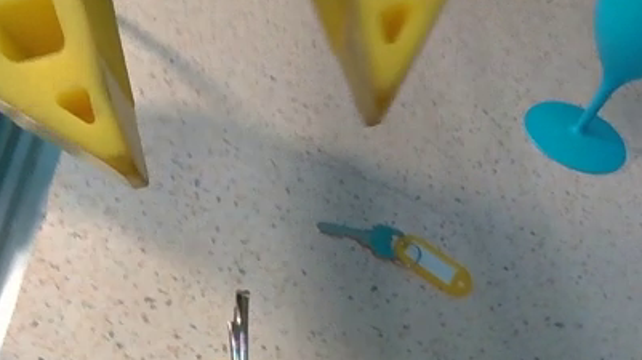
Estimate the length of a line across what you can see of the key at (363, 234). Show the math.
Physical size ≈ 4.3 cm
Edges: (325, 222), (395, 245)
Size in pixels = √((395 - 325)² + (245 - 222)²) = 74 px
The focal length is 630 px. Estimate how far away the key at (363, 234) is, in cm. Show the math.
Distance from the camera = focal length · physical size / size in pixels = 630 · 4.3 / 74 = 36.6 cm
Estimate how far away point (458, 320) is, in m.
0.342
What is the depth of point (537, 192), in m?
0.417
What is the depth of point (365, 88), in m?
0.111
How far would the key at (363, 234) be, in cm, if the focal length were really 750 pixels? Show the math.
Distance from the camera = focal length · physical size / size in pixels = 750 · 4.3 / 74 = 43.6 cm
